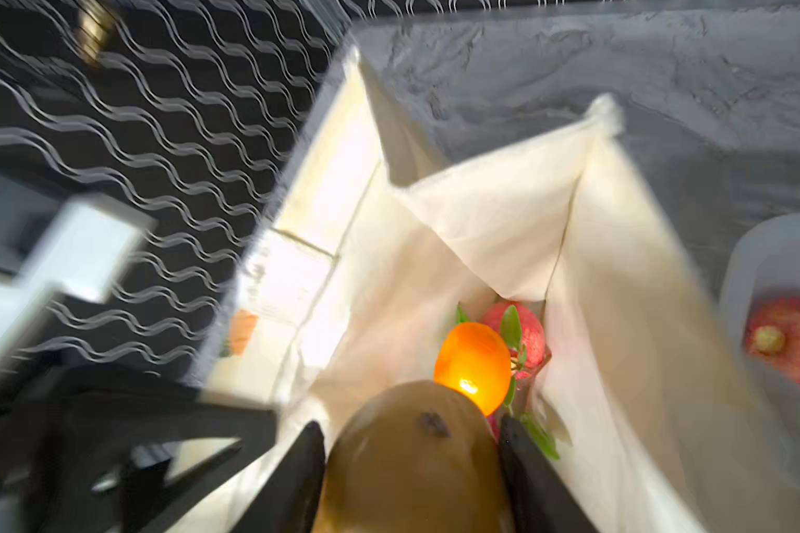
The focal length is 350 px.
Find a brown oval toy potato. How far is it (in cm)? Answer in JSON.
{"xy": [413, 495], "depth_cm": 7.2}
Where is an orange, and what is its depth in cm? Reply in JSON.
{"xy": [472, 363], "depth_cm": 25.1}
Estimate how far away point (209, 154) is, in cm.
55.0
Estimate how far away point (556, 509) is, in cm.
6.4
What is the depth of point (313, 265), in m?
0.163
